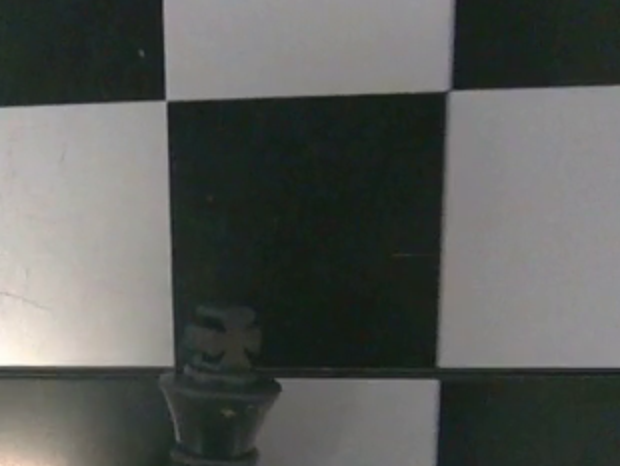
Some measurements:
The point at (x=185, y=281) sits 9.3 centimeters from the camera.
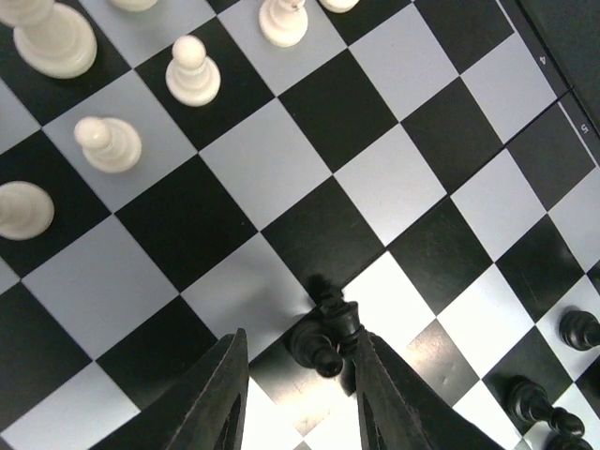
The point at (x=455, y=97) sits 13.6 centimeters from the camera.
